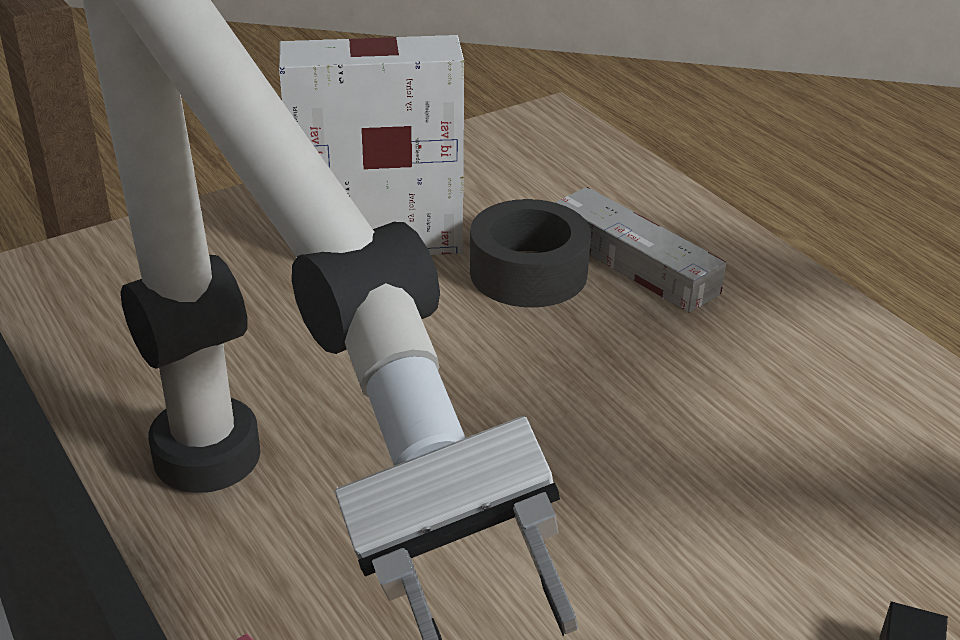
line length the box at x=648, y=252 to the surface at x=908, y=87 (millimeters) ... 2422
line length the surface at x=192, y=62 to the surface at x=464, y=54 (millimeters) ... 2761
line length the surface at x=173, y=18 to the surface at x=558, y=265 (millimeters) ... 488
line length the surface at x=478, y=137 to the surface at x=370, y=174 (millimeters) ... 282
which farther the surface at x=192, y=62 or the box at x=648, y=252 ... box at x=648, y=252
